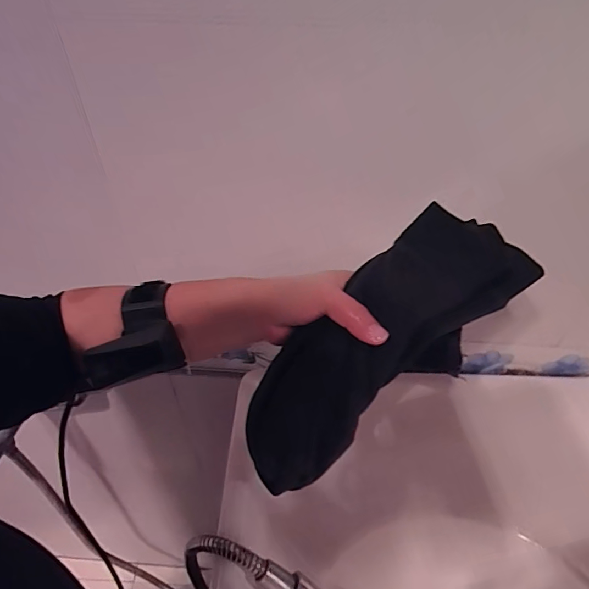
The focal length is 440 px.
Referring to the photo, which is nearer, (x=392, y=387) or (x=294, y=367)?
(x=294, y=367)

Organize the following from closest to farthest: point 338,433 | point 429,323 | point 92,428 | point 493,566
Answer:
point 429,323 < point 338,433 < point 493,566 < point 92,428

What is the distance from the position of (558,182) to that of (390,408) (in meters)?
0.284

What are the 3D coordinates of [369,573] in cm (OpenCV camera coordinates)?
(7.6, 28.3, 44.8)

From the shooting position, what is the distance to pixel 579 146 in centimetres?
32.9

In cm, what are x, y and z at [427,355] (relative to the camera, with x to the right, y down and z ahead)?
(9.0, 4.1, 29.8)

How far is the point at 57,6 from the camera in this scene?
234 mm

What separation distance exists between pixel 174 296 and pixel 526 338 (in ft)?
1.208

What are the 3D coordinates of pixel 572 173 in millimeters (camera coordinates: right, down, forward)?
(217, -95, 346)

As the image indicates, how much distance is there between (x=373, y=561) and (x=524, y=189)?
0.382m

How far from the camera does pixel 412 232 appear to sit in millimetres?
297

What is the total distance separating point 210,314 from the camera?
13.54 inches

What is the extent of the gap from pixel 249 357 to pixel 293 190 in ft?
0.757

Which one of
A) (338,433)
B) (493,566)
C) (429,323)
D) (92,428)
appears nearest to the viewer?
(429,323)

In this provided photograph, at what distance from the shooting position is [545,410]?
0.497m

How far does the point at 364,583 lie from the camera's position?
0.446m

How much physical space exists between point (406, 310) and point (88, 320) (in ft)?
0.805

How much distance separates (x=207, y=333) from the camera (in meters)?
0.353

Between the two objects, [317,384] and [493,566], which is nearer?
[317,384]

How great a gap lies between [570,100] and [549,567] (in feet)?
1.370

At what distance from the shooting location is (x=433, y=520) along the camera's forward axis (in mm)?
455

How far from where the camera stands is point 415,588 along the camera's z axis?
0.461 meters

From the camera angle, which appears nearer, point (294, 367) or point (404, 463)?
point (294, 367)
